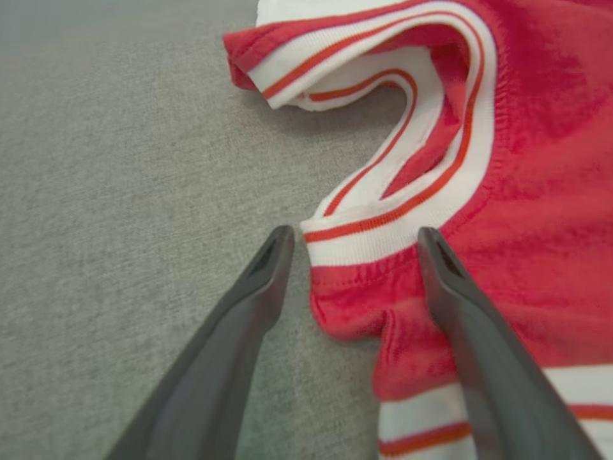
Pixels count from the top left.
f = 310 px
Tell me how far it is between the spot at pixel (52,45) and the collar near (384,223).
27.7 cm.
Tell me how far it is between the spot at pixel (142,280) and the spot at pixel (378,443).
8.6 cm.
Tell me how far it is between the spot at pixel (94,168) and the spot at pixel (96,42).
14.0 cm.
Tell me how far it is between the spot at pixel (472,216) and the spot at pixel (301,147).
7.2 cm.
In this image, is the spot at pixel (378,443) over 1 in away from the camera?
Yes.
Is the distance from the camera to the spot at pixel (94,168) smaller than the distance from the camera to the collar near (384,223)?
No.
